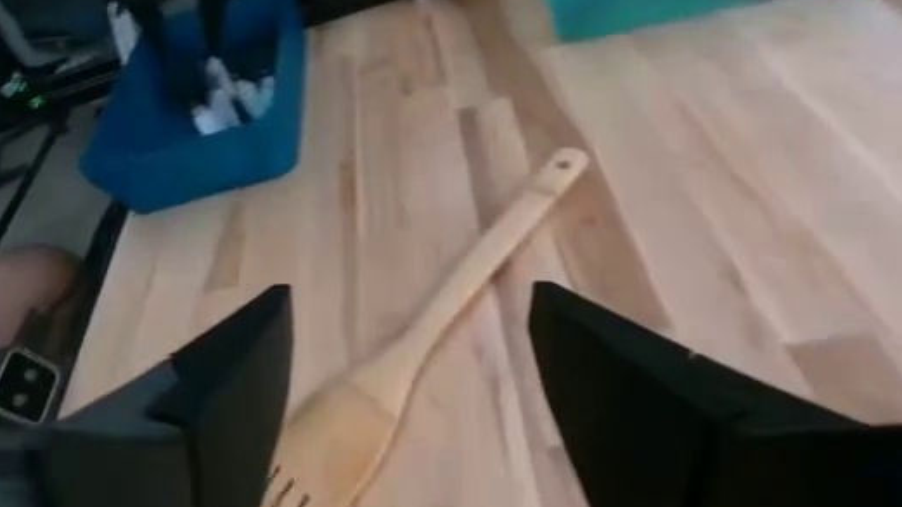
<question>i need the depth for the turner at (x=428, y=320)
Report lengths in centimetres.</question>
<answer>34 centimetres</answer>
<question>Would you say the end effector should go up or down, in its camera view, to point directly at the turner at (x=428, y=320)?</question>
<answer>Down</answer>
<question>State whether the turner at (x=428, y=320) appears left or right of the gripper.</question>
<answer>Right</answer>
